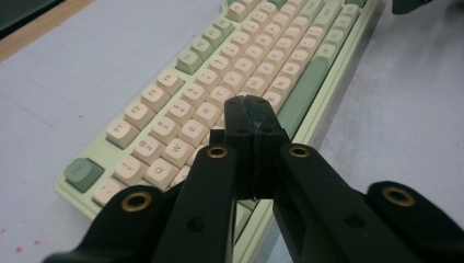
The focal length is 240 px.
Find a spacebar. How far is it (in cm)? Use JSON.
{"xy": [293, 111], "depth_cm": 17.8}
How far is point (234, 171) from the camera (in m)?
0.070
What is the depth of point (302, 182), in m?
0.065
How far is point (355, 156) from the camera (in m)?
0.184
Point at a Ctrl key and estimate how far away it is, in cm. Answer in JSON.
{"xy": [82, 171], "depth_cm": 15.6}
